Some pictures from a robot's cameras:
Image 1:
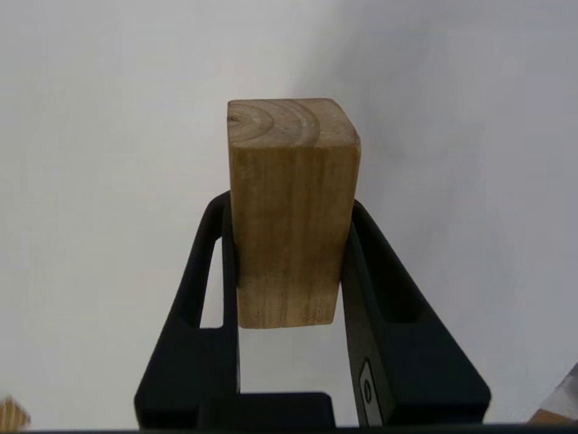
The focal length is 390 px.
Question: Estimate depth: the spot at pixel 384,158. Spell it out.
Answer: Eight inches

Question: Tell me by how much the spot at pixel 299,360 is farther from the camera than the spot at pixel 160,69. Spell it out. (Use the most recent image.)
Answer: Two inches

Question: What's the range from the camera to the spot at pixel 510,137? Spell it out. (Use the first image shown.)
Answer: Eight inches

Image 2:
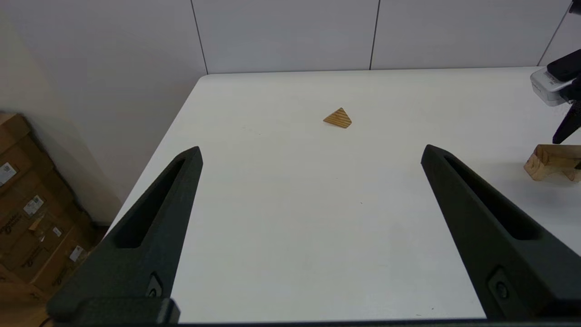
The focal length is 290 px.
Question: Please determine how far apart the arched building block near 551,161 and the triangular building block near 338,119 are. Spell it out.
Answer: Twelve inches

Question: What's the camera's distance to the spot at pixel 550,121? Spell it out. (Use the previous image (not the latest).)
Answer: Eight inches

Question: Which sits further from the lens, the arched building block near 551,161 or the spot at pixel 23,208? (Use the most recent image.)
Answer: The spot at pixel 23,208

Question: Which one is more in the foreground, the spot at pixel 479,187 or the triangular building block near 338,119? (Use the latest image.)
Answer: The spot at pixel 479,187

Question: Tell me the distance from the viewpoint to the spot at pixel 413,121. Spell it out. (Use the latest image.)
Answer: Twenty-one inches

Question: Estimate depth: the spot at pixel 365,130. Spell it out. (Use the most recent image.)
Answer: Twenty inches

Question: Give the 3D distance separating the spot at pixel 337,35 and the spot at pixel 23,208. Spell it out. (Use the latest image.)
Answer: Forty-two inches

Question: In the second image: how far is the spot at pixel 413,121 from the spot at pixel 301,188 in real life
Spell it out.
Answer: Ten inches

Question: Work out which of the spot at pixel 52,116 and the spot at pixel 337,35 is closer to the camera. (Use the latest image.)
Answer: The spot at pixel 337,35

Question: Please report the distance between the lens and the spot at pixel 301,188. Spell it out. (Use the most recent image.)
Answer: Sixteen inches

